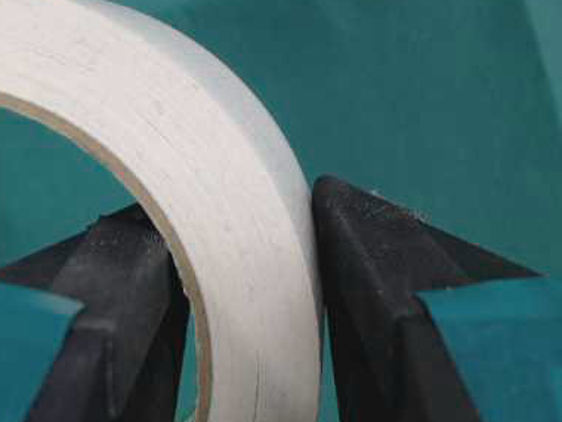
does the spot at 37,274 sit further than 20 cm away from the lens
no
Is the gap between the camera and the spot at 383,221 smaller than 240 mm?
yes
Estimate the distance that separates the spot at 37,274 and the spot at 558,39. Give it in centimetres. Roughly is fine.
Approximately 24 cm.
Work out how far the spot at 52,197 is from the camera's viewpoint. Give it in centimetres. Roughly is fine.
About 32 cm.
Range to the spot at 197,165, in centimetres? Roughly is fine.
It's 12 cm away.
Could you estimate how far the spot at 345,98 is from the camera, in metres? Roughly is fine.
Its depth is about 0.31 m.
